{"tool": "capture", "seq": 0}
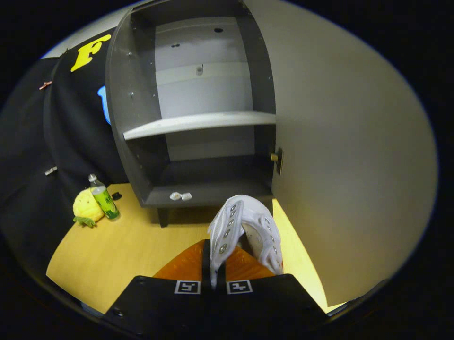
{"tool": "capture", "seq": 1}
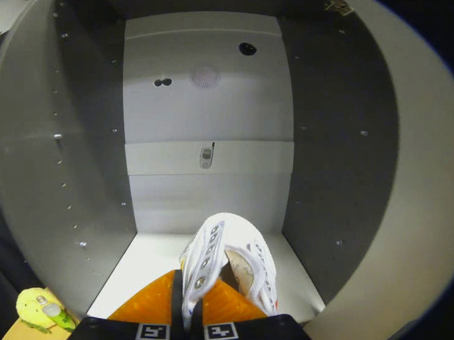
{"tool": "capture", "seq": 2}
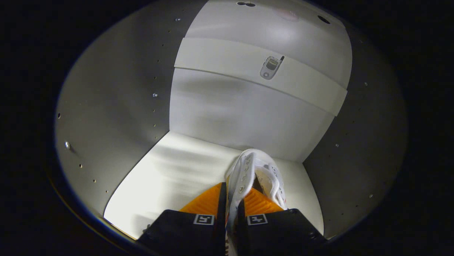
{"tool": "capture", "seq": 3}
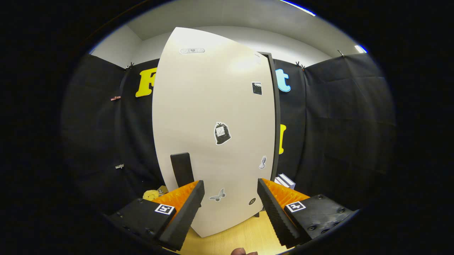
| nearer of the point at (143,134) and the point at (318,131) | the point at (143,134) |
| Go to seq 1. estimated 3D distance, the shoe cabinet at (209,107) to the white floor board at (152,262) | 34.6 cm |
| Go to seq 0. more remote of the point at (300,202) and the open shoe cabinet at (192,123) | the open shoe cabinet at (192,123) |
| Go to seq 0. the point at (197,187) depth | 41.0 cm |
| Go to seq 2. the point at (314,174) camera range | 19.4 cm |
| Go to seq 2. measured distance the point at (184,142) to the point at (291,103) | 21.7 cm |
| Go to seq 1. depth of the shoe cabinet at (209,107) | 37.1 cm |
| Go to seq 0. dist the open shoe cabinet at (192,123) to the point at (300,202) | 26.7 cm |
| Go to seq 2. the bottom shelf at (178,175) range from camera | 15.8 cm |
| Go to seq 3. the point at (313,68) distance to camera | 82.9 cm |
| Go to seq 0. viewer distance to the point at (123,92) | 25.4 cm |
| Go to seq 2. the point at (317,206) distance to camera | 12.8 cm |
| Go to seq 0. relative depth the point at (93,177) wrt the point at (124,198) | -21.5 cm |
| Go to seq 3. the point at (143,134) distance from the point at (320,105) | 164.0 cm |
